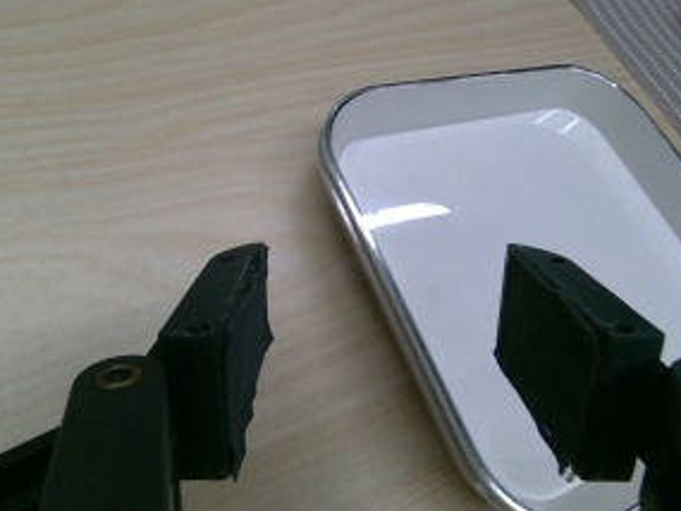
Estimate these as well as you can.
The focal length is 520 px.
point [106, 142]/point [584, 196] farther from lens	point [584, 196]
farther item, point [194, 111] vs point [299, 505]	point [194, 111]
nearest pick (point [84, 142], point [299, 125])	point [84, 142]
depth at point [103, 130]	177 mm
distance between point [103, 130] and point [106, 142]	5 mm
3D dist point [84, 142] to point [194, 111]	40 mm
